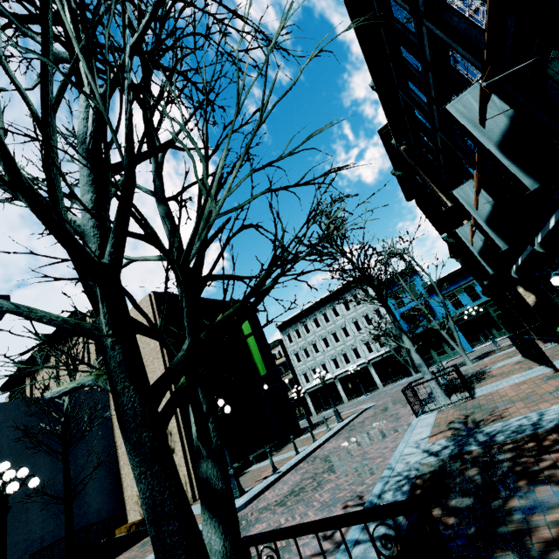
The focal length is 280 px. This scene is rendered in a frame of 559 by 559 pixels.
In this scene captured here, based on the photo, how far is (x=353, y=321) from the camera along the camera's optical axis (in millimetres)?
37000

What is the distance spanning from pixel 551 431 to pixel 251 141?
6.92 m

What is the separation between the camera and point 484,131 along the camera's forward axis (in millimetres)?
6246

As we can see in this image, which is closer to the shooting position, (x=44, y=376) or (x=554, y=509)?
(x=554, y=509)

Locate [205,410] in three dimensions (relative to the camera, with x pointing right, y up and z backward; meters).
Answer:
(-0.62, -1.09, -2.34)

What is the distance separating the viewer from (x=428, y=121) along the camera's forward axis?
11781 mm

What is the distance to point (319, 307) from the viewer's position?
131 feet

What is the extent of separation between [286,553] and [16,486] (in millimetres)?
7123

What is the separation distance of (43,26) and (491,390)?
41.2 ft

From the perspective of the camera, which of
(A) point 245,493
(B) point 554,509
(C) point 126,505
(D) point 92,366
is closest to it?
(D) point 92,366

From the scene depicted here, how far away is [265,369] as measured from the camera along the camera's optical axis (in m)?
21.3

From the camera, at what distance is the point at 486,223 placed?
1015 centimetres

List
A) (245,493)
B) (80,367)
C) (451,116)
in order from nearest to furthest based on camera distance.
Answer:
(451,116) < (245,493) < (80,367)

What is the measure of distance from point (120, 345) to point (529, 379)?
11703 mm

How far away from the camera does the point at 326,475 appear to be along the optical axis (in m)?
8.70

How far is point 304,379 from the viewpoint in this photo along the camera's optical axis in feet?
130

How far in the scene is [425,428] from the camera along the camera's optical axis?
8406 millimetres

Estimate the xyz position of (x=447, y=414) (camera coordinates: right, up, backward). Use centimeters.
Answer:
(542, -435, -901)

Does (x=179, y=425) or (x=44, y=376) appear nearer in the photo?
(x=179, y=425)

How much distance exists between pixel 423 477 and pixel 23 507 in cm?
1847

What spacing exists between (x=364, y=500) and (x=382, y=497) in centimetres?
81

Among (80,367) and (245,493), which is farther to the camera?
(80,367)

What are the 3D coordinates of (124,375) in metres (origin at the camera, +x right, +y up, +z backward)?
(-0.95, -0.58, -1.71)
